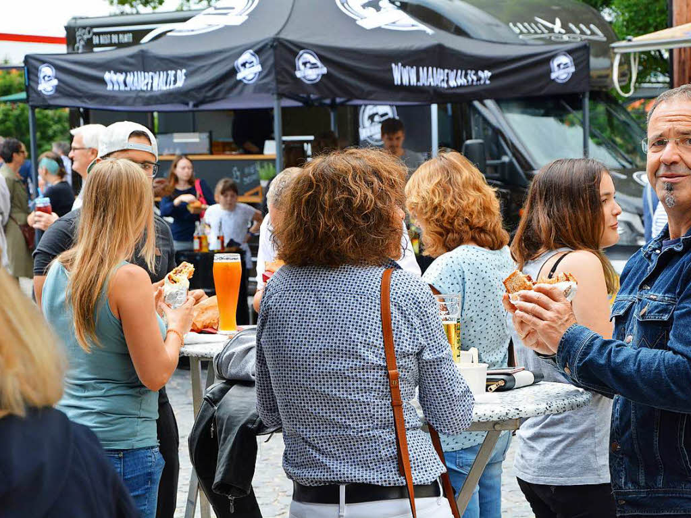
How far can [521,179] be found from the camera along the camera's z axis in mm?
8587

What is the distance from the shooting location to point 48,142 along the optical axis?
28.0 metres

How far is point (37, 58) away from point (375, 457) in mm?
6516

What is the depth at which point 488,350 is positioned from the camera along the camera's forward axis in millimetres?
3172

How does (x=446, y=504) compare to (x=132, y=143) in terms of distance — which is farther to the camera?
(x=132, y=143)

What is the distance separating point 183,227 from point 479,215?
5.95 meters

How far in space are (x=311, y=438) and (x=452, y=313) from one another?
698mm

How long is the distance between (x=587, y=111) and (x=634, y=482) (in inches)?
259

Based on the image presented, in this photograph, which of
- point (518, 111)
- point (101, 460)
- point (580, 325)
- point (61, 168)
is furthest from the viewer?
point (61, 168)

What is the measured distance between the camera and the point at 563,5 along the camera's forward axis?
32.9 ft

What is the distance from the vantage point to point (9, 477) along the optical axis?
3.86ft

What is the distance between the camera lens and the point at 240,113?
11.6 meters

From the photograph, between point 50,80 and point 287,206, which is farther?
point 50,80

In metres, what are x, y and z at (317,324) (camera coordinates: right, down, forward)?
(-0.07, 0.16, 2.08)

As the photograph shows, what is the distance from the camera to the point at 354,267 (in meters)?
2.13

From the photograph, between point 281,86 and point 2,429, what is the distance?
5.38m

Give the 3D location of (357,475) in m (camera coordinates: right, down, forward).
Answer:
(0.03, 0.52, 2.02)

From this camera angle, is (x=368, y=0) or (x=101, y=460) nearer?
(x=101, y=460)

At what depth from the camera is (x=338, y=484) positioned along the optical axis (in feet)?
6.72

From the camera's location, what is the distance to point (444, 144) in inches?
368

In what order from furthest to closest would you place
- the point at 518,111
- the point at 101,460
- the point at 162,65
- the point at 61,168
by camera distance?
the point at 61,168, the point at 518,111, the point at 162,65, the point at 101,460

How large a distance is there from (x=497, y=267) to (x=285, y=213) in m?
1.23

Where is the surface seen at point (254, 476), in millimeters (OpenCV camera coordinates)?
(-558, 1341, 5250)
